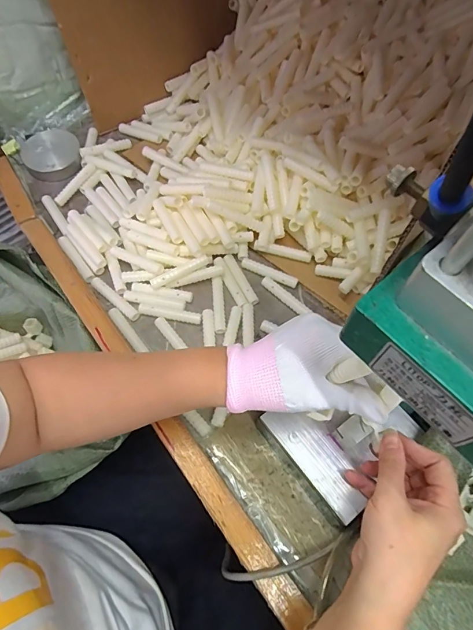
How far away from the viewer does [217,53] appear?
61.3 centimetres

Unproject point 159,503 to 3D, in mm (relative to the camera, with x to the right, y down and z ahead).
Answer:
(-92, 225, 459)

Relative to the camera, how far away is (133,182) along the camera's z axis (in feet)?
1.91

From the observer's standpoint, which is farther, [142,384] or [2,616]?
[142,384]

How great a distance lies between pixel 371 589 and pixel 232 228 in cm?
39.9

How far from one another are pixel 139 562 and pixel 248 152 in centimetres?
53.2

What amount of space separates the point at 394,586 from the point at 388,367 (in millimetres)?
181

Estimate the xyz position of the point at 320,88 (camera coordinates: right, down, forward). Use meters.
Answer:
(0.124, -0.334, 0.568)

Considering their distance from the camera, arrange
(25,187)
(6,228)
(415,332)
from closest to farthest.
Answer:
1. (415,332)
2. (25,187)
3. (6,228)

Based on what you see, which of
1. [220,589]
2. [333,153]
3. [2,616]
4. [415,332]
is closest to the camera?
[415,332]

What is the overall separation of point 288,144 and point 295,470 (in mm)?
417

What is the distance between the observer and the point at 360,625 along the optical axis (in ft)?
0.83

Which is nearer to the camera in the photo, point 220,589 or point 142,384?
point 142,384

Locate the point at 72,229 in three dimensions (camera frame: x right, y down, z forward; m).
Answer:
(-0.226, -0.118, 0.529)

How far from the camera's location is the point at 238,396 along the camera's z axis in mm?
296

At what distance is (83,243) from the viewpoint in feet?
1.72

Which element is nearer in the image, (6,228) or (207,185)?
(207,185)

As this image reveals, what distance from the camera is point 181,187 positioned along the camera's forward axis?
53.9 centimetres

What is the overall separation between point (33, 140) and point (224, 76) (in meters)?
0.32

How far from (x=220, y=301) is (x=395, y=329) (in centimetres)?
34.7

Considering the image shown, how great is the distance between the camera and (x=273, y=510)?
0.39 m

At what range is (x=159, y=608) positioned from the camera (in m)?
0.38

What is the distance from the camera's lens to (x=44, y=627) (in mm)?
225
